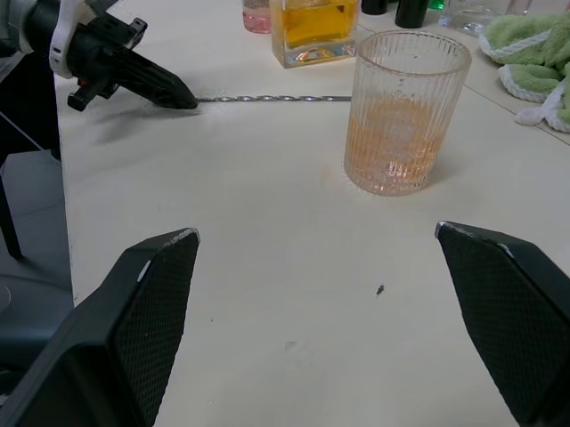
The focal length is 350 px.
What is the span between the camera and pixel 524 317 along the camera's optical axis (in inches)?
2.65

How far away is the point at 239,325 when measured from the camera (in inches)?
7.45

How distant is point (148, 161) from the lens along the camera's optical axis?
0.288 m

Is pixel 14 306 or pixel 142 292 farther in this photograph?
pixel 14 306

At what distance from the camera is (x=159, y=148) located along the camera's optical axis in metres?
0.300

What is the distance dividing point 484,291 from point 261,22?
0.473 metres

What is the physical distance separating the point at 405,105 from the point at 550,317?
173 millimetres

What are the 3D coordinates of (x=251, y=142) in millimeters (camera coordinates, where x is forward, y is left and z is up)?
(304, 29, 59)

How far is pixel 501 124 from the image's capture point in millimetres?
318

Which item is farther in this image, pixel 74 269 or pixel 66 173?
pixel 66 173

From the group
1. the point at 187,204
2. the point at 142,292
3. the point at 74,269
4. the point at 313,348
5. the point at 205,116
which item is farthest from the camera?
the point at 205,116

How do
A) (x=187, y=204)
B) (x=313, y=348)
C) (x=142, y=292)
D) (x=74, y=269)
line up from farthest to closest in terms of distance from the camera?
(x=187, y=204)
(x=74, y=269)
(x=313, y=348)
(x=142, y=292)

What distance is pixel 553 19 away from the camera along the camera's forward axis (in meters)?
0.348

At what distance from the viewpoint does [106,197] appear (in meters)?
0.260

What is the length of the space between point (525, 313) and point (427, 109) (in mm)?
175

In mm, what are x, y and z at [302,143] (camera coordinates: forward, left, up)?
(303, -15, 58)

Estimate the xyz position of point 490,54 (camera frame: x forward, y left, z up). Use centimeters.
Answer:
(38.3, -22.8, 17.3)

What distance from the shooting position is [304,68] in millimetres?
404

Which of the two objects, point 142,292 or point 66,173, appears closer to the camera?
point 142,292

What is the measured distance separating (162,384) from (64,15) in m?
0.308

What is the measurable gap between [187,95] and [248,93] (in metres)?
0.063

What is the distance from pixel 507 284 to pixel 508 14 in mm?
464

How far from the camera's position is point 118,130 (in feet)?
1.044
